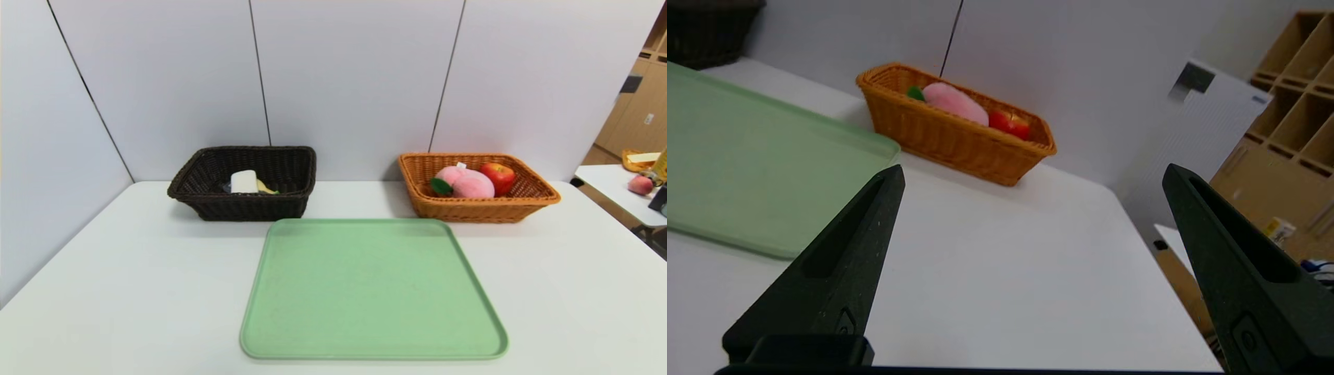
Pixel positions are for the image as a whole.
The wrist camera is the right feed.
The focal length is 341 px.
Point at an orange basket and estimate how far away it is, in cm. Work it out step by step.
Location: (953, 133)
Edges: (862, 91), (1042, 159)
Span in the image = √((1042 − 862)² + (159 − 91)²) = 192 px
True span ≈ 25.9 cm
Depth = focal length × true span ÷ span in the image = 341 × 25.9 ÷ 192 = 46.0 cm
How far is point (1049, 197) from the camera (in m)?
0.570
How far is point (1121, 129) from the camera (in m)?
0.661
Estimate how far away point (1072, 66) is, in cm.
60.8
